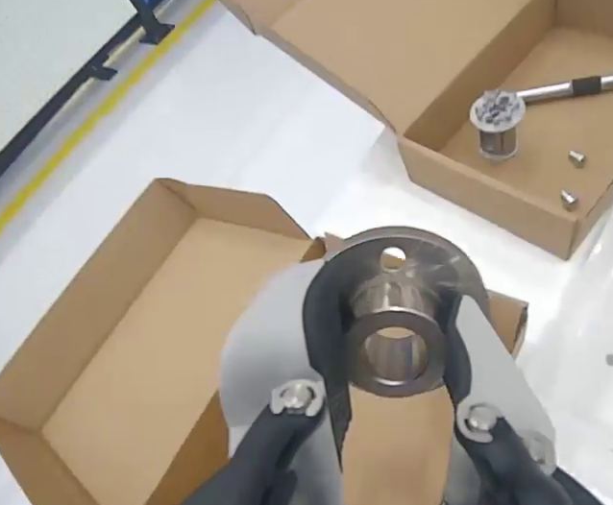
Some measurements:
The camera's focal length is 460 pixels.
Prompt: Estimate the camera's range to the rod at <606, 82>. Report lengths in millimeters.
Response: about 487 mm

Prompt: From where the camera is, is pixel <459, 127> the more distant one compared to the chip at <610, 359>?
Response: yep

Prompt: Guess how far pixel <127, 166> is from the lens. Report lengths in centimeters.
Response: about 159.1 cm

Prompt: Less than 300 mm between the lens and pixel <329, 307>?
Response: yep

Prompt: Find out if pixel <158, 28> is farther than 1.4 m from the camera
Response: yep

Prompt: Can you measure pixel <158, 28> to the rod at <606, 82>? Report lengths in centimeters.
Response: about 179.9 cm

